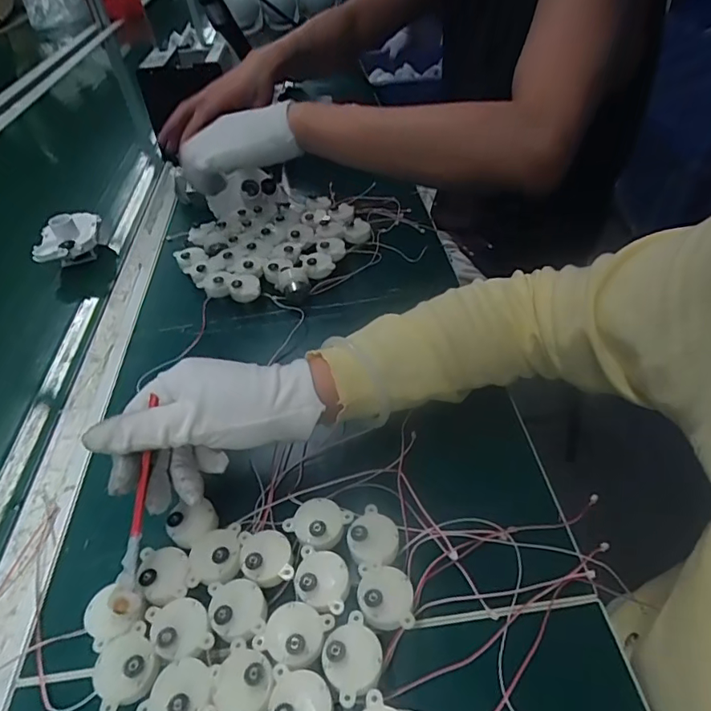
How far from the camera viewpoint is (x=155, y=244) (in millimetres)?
655

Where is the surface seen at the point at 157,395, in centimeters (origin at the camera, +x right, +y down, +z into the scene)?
(-12.1, 2.4, 31.4)

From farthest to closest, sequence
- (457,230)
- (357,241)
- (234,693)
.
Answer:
(457,230) > (357,241) > (234,693)

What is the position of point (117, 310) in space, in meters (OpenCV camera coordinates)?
(-0.259, -0.049, 0.562)

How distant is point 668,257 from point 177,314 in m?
0.448

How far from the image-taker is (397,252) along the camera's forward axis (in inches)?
23.19

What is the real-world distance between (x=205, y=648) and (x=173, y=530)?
78 mm

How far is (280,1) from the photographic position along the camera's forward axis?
1.349 m

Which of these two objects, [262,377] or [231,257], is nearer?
[262,377]

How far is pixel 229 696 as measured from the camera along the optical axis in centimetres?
26.8

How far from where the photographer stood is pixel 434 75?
1.460 meters

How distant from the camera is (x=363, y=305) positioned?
21.20 inches

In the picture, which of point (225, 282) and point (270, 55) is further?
point (270, 55)

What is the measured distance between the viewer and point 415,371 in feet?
1.183

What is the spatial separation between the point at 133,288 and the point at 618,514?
1.190 metres

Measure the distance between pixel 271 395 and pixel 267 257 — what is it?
10.85 inches

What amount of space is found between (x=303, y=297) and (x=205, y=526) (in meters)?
0.264

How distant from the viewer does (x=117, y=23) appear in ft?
5.188

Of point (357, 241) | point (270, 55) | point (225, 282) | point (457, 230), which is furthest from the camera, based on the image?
point (457, 230)

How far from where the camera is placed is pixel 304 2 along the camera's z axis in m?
1.246

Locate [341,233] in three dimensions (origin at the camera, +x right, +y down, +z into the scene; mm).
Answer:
(-16, -139, 586)

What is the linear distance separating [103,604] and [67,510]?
0.110 metres
